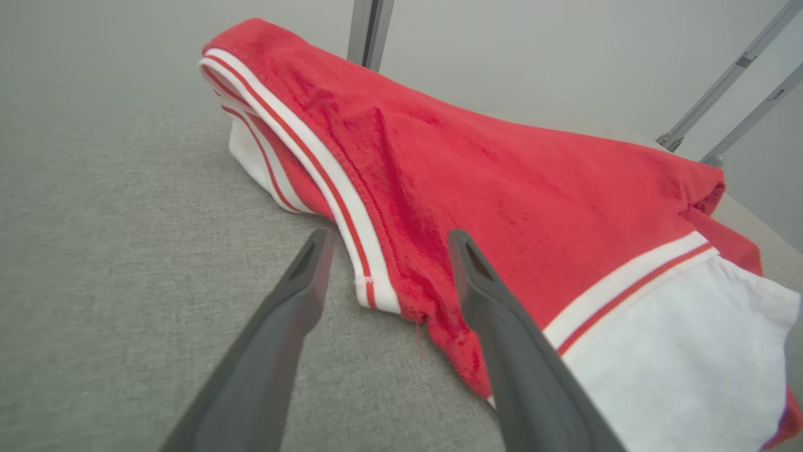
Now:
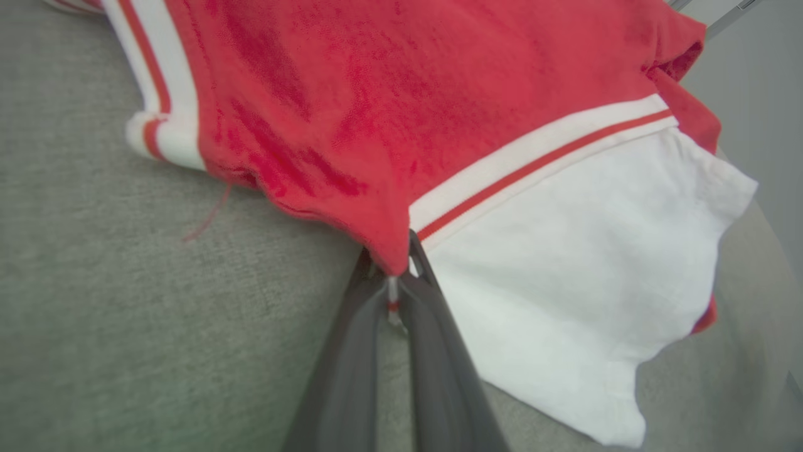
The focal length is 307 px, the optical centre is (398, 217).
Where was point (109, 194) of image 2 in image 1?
[339, 334]
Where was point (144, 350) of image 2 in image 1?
[374, 444]
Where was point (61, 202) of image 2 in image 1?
[314, 341]
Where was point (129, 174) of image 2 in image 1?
[347, 320]
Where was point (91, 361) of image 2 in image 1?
[345, 451]
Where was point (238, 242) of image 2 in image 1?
[415, 365]
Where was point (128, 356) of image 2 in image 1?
[365, 448]
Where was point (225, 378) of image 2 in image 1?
out of view
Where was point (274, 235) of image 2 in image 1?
[435, 359]
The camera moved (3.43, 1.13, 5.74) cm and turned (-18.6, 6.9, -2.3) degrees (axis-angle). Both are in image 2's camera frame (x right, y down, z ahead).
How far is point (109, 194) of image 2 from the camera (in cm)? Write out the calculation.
Match in image 1: (339, 334)
Lens distortion: too large to triangulate
Depth ~ 7.9 cm
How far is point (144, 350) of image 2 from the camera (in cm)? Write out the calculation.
Match in image 1: (374, 444)
Lens distortion: too large to triangulate
Depth ~ 7.0 cm
